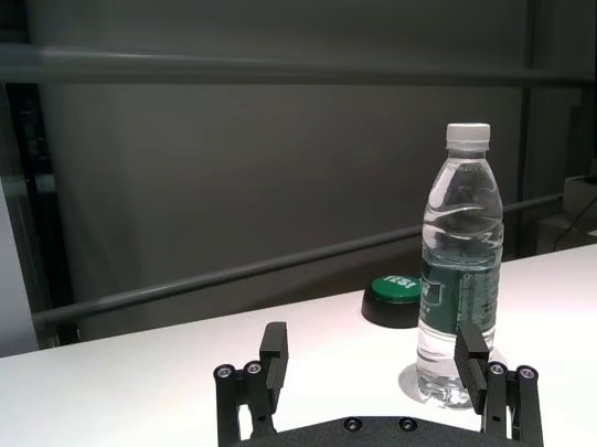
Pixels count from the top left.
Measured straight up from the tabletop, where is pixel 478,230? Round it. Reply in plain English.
It's 14 centimetres up.
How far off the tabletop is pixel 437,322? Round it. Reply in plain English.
Its height is 6 centimetres.
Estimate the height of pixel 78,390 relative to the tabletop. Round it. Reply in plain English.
Its height is 0 centimetres.
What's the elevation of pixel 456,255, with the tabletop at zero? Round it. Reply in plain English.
It's 12 centimetres up.
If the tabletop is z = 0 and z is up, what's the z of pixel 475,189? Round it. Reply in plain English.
Its height is 17 centimetres.
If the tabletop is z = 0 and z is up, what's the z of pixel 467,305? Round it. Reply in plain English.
It's 8 centimetres up.
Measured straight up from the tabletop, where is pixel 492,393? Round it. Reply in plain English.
It's 14 centimetres up.
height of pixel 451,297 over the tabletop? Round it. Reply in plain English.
It's 9 centimetres up.
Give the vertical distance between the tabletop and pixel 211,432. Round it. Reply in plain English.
Its height is 0 centimetres.
